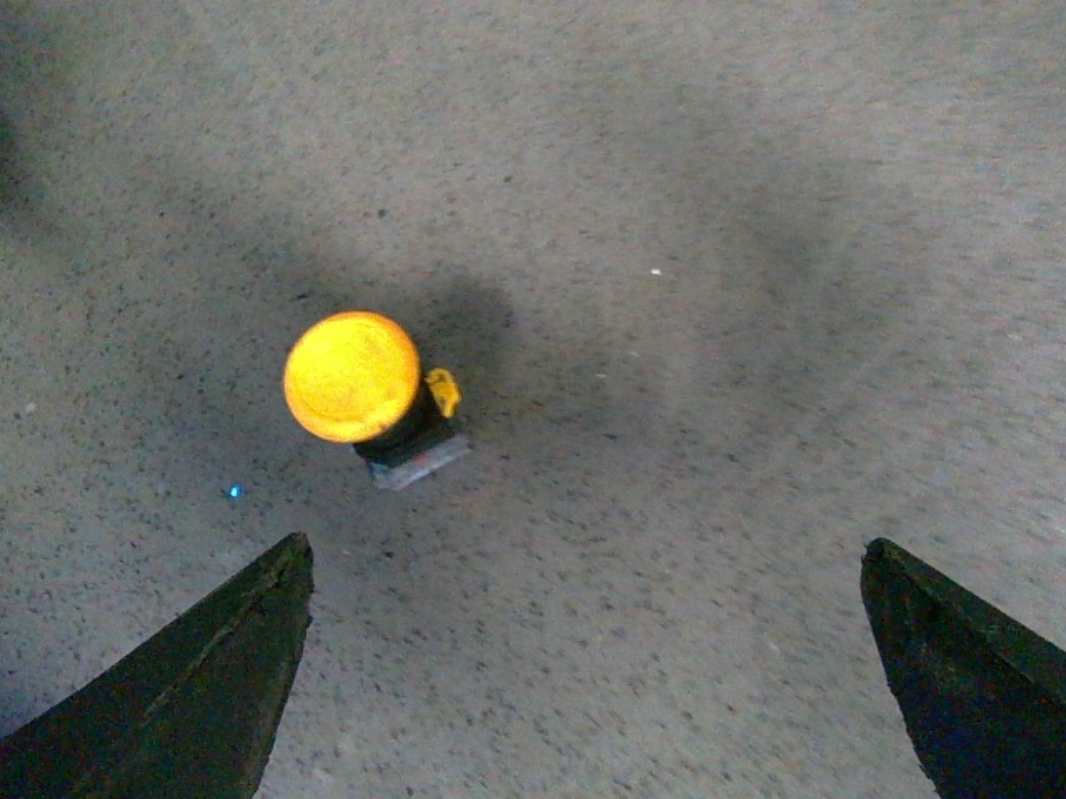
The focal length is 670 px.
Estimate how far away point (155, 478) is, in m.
0.257
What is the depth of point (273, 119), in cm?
30.4
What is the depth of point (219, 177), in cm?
29.7
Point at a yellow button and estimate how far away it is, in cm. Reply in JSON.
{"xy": [353, 373], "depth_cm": 18.3}
